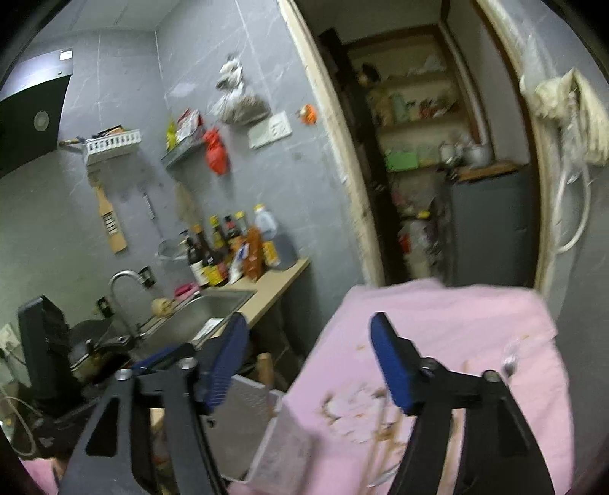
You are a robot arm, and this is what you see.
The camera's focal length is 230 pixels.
Does the surface at (183, 257) fall at a range of less than 220 centimeters from the camera? Yes
Let me check the distance from the surface at (442, 197) to the surface at (405, 298). [centimetres] Leave out the unit. 90.5
Between the surface at (223, 348) and the surface at (301, 121), what's closest to the camera? surface at (223, 348)
Please compare the surface at (442, 197) and the surface at (405, 298) and say which is nearer to the camera. surface at (405, 298)
How far do you reckon the surface at (301, 121) is from the surface at (223, 348)? [centimetres] Leave out the unit. 76.8
